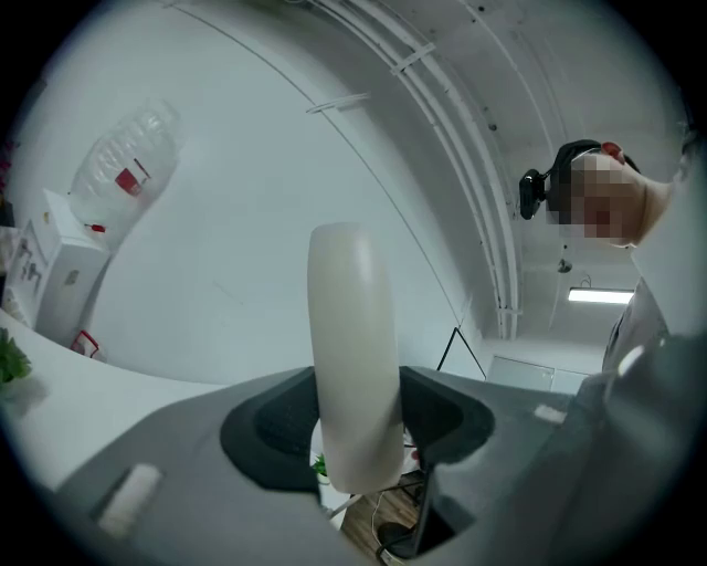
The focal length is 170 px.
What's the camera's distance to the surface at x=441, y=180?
1.56 m

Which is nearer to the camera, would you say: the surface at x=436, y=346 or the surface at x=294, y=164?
the surface at x=294, y=164

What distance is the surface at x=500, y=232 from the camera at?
1.23 m

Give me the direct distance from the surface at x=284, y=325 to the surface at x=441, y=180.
2.04 m

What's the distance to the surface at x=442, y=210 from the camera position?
1.53 m

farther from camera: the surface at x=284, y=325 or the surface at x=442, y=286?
the surface at x=442, y=286

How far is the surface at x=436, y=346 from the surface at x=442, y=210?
1.39 m

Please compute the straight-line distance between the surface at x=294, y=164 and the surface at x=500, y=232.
1.74 m

